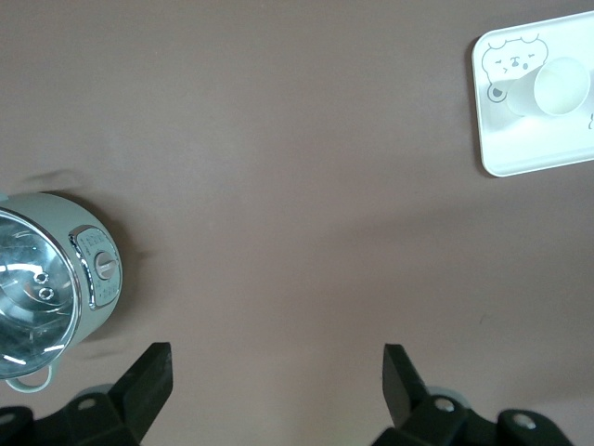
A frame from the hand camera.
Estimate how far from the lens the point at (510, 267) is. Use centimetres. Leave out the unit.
61.1
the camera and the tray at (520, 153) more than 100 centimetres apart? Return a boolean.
False
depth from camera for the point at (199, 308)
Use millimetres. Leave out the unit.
616
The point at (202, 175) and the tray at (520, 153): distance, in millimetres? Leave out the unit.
512
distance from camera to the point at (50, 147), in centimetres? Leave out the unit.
56.6
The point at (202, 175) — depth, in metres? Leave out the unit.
0.577
